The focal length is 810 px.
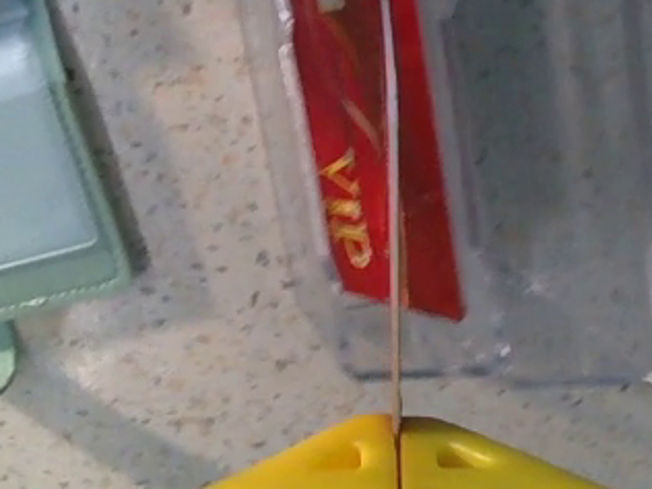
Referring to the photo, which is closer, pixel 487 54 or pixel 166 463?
pixel 487 54

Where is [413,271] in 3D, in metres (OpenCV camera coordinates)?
(0.019, 0.006, 0.179)

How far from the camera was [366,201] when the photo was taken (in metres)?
0.187

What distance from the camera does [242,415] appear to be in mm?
241

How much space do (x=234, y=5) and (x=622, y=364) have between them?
0.143 meters

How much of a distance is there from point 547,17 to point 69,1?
0.403 ft

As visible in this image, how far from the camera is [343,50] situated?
0.170 metres

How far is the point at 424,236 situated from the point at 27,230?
11.2cm

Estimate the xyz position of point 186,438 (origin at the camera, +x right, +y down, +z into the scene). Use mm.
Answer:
(-40, 56, 246)

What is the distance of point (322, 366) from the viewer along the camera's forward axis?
0.766 feet

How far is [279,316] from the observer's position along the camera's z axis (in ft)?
0.755

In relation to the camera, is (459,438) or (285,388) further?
(285,388)

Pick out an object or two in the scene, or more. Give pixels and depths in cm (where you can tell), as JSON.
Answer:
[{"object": "red VIP card", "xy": [345, 151], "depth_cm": 18.3}, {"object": "clear box", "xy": [551, 69]}]

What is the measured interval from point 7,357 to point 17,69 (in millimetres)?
84

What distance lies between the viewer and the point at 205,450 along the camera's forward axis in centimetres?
24.6

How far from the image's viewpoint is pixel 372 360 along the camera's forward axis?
0.231 m

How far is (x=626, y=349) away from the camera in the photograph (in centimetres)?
22.2

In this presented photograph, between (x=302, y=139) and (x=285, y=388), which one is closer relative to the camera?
(x=302, y=139)
